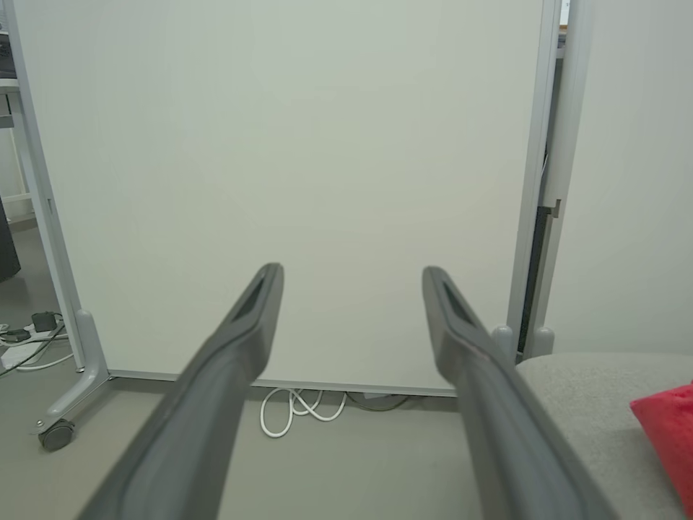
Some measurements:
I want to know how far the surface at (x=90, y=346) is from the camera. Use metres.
Around 0.854 metres.

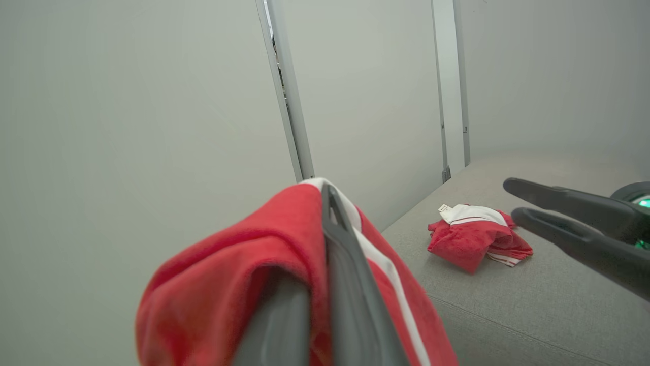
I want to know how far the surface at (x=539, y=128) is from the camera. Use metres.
Around 0.988 metres.

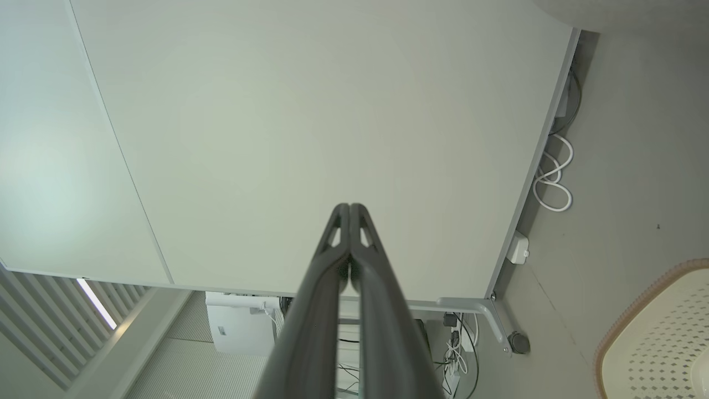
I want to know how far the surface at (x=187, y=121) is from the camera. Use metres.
Around 0.702 metres.

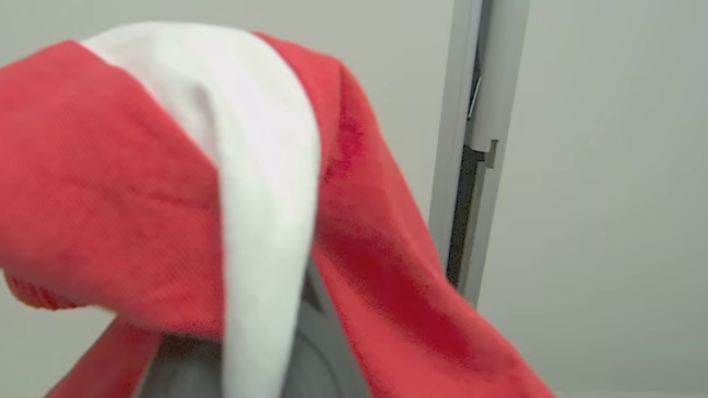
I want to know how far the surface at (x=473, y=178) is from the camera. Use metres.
Around 0.673 metres.

